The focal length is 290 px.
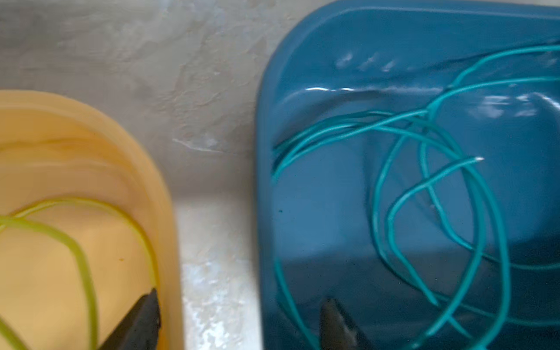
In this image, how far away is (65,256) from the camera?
138 mm

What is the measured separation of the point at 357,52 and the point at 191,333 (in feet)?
0.53

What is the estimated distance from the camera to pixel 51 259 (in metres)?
0.14

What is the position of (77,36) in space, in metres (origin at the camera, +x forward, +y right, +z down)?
(0.141, -0.112, -0.071)

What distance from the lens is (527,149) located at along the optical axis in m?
0.22

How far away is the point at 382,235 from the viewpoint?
185 millimetres

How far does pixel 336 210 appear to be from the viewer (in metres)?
0.18

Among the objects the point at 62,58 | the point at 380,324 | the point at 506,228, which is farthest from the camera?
the point at 506,228

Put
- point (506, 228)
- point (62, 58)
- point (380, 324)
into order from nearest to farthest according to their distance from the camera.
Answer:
point (62, 58) → point (380, 324) → point (506, 228)

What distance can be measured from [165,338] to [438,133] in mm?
183

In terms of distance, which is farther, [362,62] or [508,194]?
[508,194]

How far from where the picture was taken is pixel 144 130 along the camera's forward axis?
0.15 m

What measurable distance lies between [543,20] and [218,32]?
156 mm

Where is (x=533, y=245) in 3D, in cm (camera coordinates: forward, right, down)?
(21.5, 15.7, 3.9)

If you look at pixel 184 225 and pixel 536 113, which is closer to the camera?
pixel 184 225

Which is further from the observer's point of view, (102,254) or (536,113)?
(536,113)

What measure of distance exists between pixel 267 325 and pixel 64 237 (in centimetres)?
11.3

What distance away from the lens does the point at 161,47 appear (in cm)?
15.4

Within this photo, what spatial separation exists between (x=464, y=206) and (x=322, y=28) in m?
0.15

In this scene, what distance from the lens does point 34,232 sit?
5.24 inches

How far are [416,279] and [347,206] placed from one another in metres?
0.06

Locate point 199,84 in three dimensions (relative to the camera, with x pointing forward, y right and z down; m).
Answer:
(0.159, -0.047, -0.049)

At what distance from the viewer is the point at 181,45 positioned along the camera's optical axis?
15.7 centimetres
